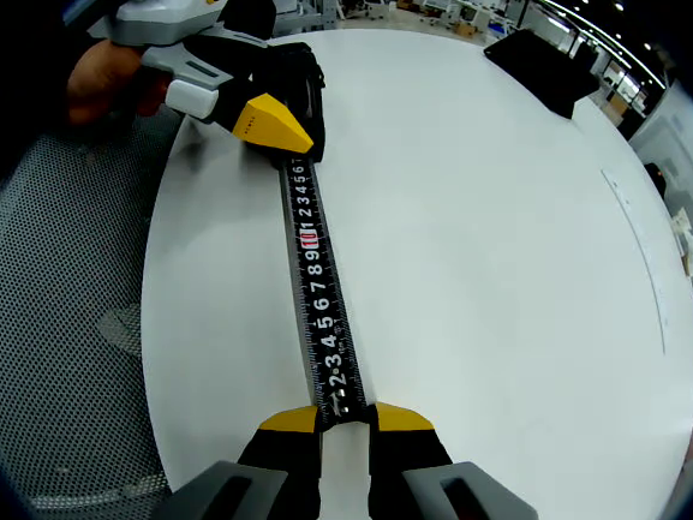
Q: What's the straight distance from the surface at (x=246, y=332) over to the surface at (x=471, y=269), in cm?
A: approx. 14.6 cm
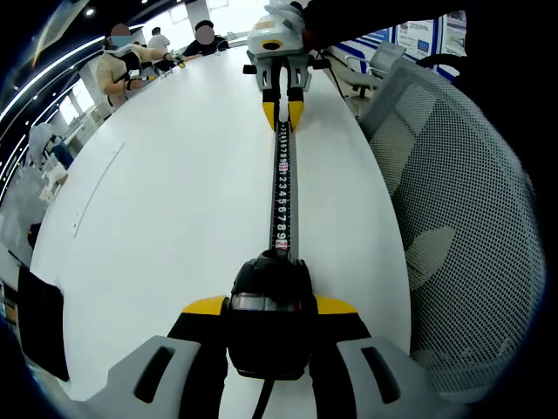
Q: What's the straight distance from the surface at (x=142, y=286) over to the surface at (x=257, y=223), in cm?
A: approx. 17.0 cm
